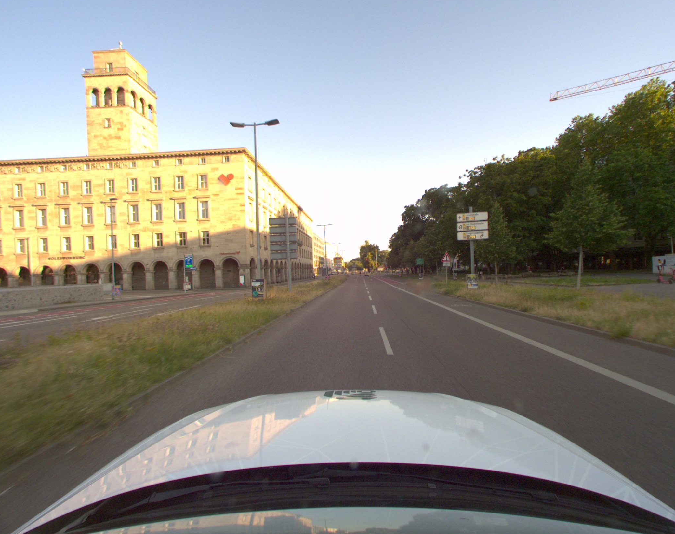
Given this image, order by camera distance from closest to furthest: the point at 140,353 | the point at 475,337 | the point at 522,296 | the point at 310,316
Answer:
the point at 140,353 → the point at 475,337 → the point at 310,316 → the point at 522,296

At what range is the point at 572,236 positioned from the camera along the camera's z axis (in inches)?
618

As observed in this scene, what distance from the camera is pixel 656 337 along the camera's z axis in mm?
5989

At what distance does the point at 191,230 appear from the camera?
155ft

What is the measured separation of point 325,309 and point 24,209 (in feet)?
195

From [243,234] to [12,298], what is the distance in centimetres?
2638

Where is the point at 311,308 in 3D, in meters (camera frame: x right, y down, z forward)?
(-1.14, 1.82, 14.01)

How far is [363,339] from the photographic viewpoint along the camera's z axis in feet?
24.2

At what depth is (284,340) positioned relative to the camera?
7414 mm

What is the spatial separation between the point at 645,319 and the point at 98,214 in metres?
60.0

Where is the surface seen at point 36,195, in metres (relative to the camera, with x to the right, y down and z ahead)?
(-45.21, -10.56, 48.71)

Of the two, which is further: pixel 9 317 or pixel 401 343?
pixel 9 317

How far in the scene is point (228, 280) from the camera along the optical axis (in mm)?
50210

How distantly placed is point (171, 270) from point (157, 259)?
256cm

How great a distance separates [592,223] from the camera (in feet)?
47.2

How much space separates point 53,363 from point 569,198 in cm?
1931

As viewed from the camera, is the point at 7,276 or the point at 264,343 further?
the point at 7,276

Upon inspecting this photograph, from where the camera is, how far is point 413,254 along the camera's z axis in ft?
197

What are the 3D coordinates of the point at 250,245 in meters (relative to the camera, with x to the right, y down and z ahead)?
(-13.13, -3.10, 48.15)

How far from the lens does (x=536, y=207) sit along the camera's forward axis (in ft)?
134

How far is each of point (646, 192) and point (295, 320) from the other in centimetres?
4739

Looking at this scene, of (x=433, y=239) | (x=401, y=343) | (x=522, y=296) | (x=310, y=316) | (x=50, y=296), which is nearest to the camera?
(x=401, y=343)

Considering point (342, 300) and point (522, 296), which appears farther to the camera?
point (342, 300)
